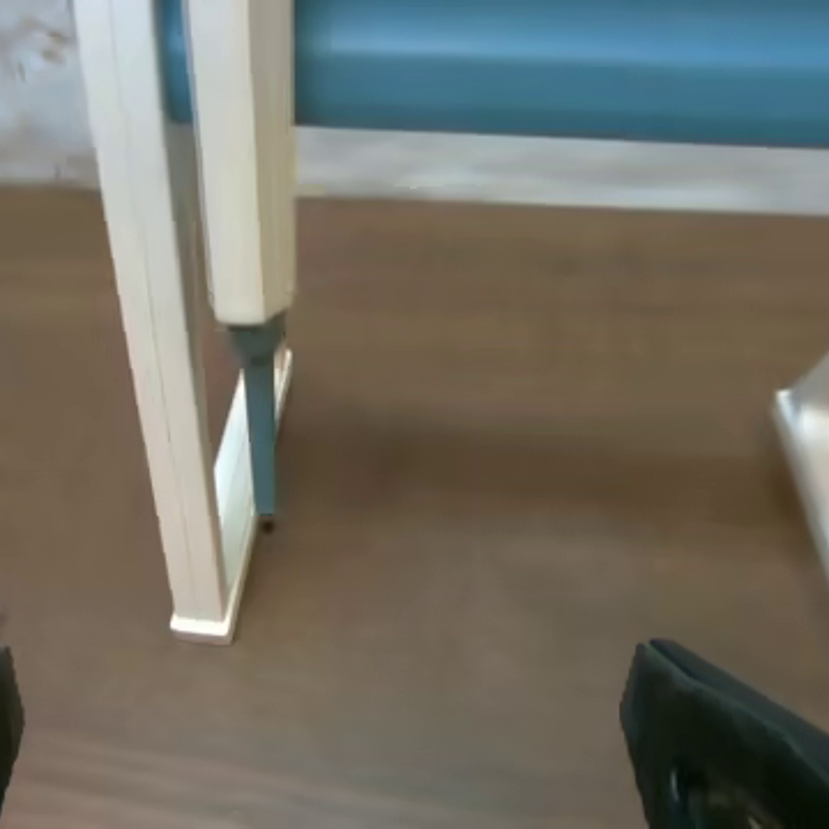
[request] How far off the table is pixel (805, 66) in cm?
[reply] roughly 22.9 centimeters
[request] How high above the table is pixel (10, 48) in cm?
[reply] roughly 9.9 centimeters
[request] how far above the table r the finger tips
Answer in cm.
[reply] roughly 21.7 centimeters
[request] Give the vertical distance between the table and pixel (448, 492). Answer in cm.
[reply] roughly 0.0 centimeters
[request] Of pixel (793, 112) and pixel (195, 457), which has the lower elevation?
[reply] pixel (195, 457)
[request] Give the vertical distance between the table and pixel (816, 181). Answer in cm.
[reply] roughly 2.1 centimeters
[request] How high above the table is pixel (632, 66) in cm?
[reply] roughly 22.8 centimeters
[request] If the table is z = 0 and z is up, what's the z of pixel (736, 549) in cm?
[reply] roughly 0.0 centimeters
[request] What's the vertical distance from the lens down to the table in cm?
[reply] roughly 31.3 centimeters
